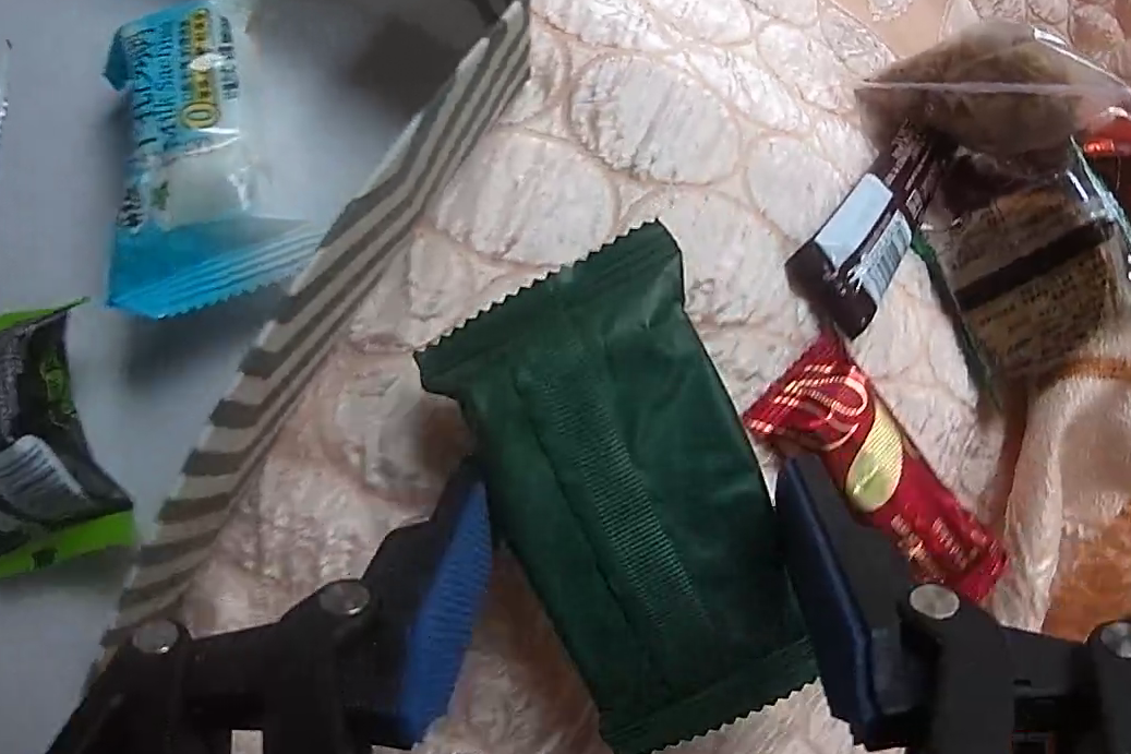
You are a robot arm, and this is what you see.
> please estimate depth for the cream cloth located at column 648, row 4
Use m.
approximately 0.172 meters
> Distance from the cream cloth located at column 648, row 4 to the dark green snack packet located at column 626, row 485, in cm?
approximately 12.8 centimeters
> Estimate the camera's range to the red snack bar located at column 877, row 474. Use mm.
approximately 150 millimeters
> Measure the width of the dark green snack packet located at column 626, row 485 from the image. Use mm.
approximately 46 millimeters
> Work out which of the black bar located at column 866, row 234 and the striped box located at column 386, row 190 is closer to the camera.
the striped box
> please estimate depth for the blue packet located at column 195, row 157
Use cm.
approximately 10.9 centimeters
